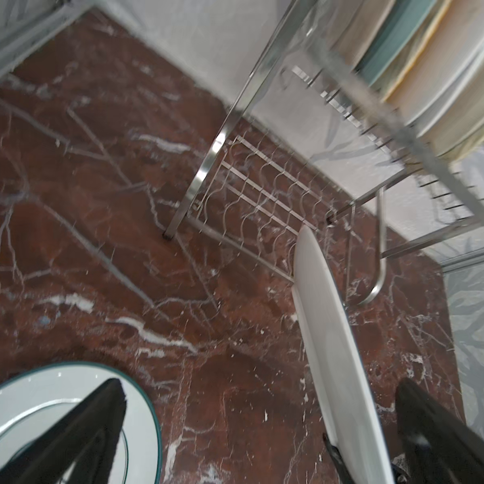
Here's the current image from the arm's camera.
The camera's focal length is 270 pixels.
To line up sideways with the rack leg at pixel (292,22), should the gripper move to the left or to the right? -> right
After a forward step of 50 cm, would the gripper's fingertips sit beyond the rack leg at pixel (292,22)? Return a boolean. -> True
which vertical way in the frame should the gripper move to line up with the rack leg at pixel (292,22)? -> up
